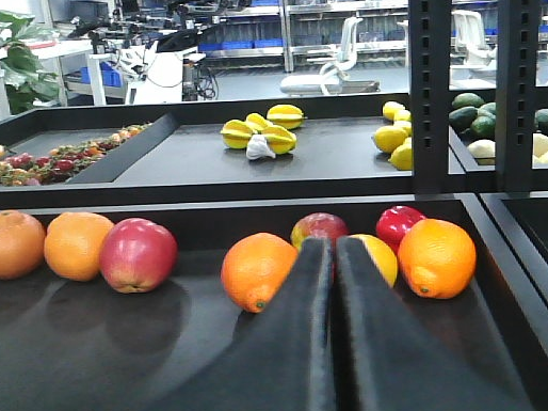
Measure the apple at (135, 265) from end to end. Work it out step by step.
True size: about 9.4 cm
Edge pixels: (126, 293), (150, 221)
Apparent size = sqrt((150 - 126)^2 + (293 - 221)^2) = 76 px
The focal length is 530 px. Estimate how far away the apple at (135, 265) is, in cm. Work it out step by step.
Distance from the camera = focal length * true size / apparent size = 530 * 9.4 / 76 = 65.6 cm
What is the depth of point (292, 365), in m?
0.069
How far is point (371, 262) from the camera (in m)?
0.102
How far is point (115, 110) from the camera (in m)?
1.591
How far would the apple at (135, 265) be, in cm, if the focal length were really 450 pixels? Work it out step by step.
Distance from the camera = focal length * true size / apparent size = 450 * 9.4 / 76 = 55.7 cm
